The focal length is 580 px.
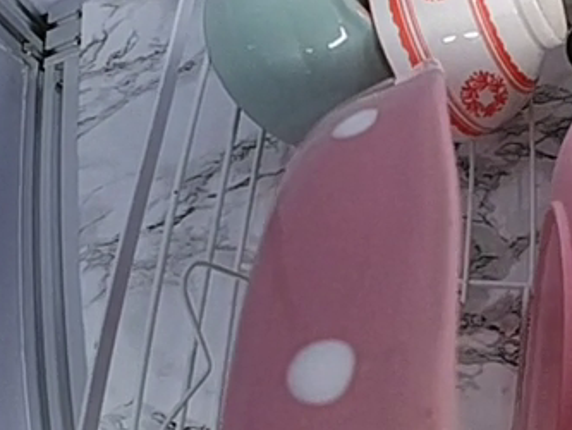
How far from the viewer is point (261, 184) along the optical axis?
12.82 inches

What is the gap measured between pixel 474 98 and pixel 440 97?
171mm

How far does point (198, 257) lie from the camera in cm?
32.3

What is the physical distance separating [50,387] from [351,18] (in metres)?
0.299

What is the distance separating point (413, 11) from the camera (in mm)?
221

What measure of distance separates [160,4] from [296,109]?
0.656ft

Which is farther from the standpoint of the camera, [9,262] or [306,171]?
[9,262]

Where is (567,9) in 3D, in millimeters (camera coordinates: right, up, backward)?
(133, 97, -240)

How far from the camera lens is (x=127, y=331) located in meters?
0.319

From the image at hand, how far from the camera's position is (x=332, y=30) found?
23.4 centimetres

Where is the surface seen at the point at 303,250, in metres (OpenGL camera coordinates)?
(0.002, -0.004, -0.068)

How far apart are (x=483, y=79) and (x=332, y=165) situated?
176mm

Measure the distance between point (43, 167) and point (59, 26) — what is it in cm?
13.1

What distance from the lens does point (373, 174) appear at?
0.231 feet

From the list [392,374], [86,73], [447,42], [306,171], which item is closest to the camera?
[392,374]

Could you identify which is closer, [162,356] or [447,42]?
[447,42]

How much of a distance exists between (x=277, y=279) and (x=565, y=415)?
2.80 inches

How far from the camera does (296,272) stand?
6.6 centimetres

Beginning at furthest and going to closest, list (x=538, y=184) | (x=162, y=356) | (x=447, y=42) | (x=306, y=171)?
(x=162, y=356)
(x=538, y=184)
(x=447, y=42)
(x=306, y=171)

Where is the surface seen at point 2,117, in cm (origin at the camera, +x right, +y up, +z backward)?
(-22.6, 7.8, -42.2)

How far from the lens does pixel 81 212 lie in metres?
0.354

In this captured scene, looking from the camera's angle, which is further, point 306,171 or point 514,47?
point 514,47

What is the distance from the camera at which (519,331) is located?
0.267 metres
